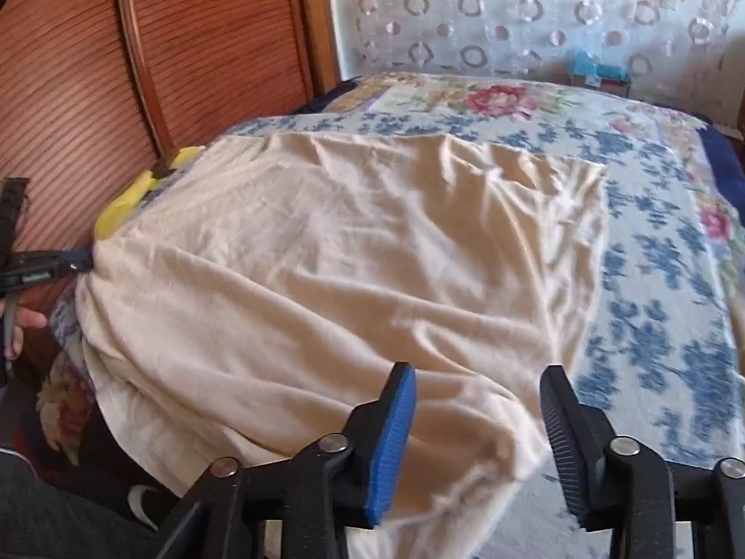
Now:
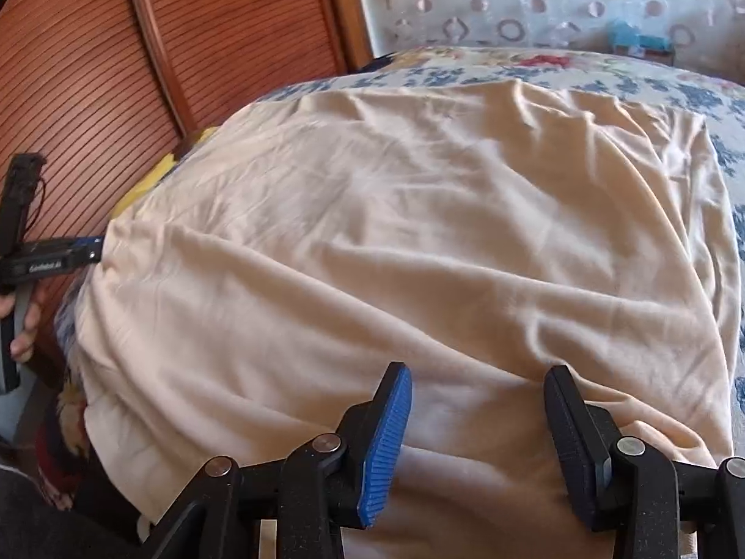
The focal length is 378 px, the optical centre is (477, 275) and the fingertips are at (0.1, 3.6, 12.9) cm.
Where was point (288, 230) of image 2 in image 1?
[261, 259]
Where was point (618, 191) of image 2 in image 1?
[498, 237]
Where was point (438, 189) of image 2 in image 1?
[371, 232]
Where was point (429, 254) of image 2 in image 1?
[360, 282]
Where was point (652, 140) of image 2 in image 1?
[544, 191]
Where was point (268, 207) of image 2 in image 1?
[245, 237]
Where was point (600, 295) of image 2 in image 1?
[467, 312]
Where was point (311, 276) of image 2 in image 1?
[280, 294]
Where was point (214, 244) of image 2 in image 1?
[204, 265]
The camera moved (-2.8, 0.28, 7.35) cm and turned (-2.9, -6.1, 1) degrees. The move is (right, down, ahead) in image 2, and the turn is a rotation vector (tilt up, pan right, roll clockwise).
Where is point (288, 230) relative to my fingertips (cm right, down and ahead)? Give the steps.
In image 1: (261, 259)
Lens distortion: too large to triangulate
Estimated depth ~ 20.5 cm
Right of the camera ~ -11.3 cm
Down from the camera ~ -2.7 cm
Offset = (right, down, depth) - fingertips = (-11.3, -2.7, 20.5) - (0.1, 3.6, 12.9) = (-11.4, -6.3, 7.6) cm
Between the fingers? no
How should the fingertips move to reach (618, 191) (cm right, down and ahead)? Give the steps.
In image 1: (498, 237)
Lens distortion: too large to triangulate
Estimated depth ~ 16.9 cm
Right of the camera ~ 6.8 cm
Down from the camera ~ -4.1 cm
Offset = (right, down, depth) - fingertips = (6.8, -4.1, 16.9) - (0.1, 3.6, 12.9) = (6.7, -7.7, 4.0) cm
Between the fingers? no
